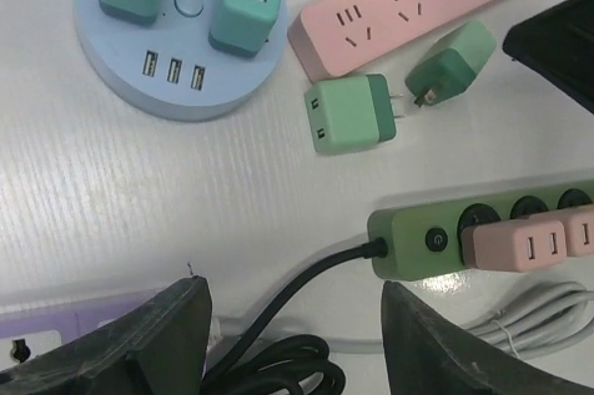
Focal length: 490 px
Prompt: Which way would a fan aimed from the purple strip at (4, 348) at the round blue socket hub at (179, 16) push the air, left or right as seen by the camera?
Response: right

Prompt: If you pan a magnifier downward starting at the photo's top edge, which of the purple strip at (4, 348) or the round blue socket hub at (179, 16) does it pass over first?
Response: the round blue socket hub

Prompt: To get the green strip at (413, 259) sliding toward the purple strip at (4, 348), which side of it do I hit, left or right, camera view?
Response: right

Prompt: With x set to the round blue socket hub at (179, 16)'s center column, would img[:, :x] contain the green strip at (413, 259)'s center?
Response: no

